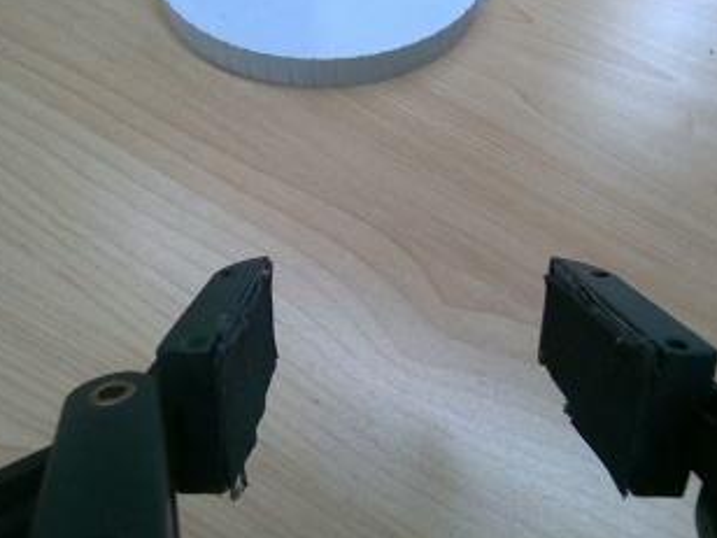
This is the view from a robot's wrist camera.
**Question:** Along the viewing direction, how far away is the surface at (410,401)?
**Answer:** Approx. 0.164 metres.

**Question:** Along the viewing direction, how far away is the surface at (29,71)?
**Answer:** Approx. 0.229 metres.

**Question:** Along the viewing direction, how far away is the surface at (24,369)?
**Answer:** Approx. 0.167 metres.

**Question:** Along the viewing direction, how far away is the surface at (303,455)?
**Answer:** Approx. 0.157 metres.

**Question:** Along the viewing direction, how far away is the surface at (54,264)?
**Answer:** Approx. 0.185 metres.

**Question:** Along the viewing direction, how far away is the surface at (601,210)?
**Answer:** Approx. 0.200 metres.

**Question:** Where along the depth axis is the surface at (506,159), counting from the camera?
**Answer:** Approx. 0.210 metres.

